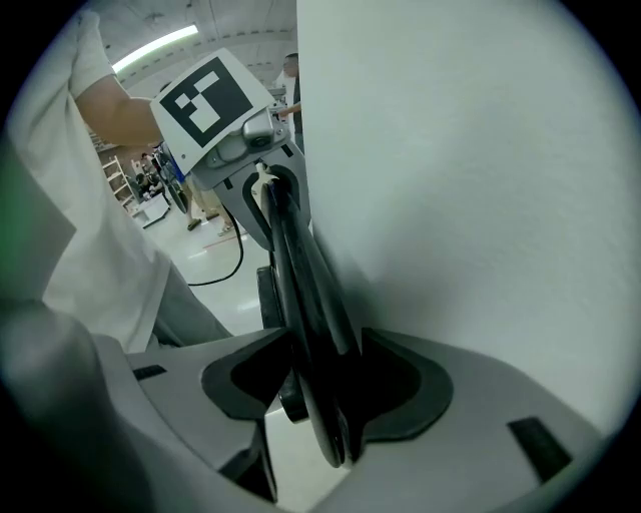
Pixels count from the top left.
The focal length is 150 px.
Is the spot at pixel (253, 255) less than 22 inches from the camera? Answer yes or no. No.
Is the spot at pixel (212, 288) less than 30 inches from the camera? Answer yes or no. No.
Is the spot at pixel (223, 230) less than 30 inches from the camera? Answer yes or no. No.
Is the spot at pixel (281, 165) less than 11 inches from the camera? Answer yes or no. Yes.
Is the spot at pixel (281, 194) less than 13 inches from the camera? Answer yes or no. Yes.
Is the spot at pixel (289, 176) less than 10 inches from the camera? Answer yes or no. Yes.
